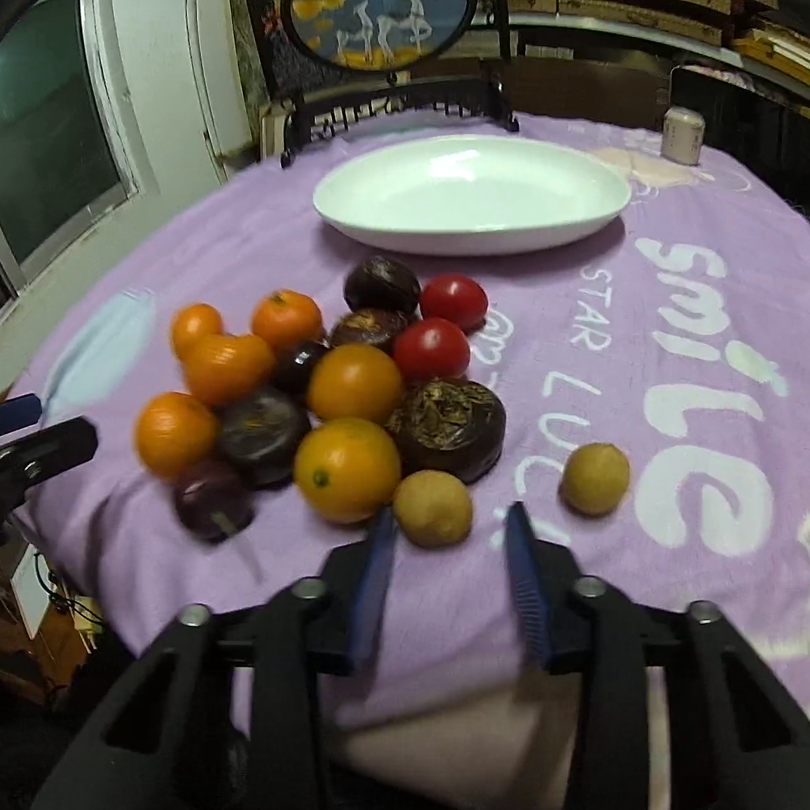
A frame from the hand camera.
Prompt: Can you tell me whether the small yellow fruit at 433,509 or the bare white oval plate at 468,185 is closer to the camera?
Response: That's the small yellow fruit.

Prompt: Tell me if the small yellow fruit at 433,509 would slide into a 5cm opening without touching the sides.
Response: Yes

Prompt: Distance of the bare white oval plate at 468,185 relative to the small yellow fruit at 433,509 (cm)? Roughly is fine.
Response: Roughly 31cm.

